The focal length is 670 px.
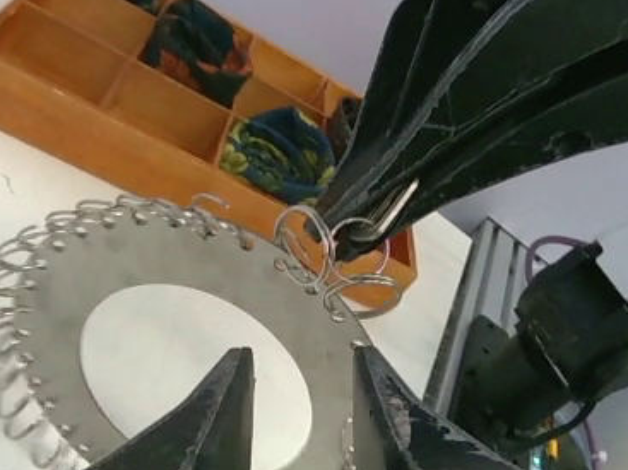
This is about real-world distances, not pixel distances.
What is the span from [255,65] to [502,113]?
1.742ft

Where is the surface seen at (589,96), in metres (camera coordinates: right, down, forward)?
(0.060, -0.030, 0.147)

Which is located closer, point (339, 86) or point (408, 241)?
point (408, 241)

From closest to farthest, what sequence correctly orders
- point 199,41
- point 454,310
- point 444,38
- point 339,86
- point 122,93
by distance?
point 444,38, point 122,93, point 199,41, point 454,310, point 339,86

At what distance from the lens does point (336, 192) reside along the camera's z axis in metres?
0.20

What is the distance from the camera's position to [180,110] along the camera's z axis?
0.52 meters

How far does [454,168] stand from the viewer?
0.17m

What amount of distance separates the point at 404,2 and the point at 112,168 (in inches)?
12.10

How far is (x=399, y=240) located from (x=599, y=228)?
318 mm

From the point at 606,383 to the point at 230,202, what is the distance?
278mm

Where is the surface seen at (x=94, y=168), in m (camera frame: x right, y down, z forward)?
(-0.150, -0.045, 0.460)

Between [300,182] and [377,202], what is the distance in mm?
325

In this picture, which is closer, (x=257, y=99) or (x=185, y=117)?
(x=185, y=117)

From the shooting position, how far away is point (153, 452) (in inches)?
3.37

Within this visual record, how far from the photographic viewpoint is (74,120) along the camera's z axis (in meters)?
0.44

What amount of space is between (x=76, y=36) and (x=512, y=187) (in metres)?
0.49

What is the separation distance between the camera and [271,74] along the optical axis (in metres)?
0.67

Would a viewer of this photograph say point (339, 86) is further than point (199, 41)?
Yes

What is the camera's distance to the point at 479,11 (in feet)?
0.58

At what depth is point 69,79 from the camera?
511mm

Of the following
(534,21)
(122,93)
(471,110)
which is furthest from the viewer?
(122,93)

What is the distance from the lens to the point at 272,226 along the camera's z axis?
480 millimetres

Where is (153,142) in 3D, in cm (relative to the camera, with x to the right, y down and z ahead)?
(-10.6, -6.1, 44.5)
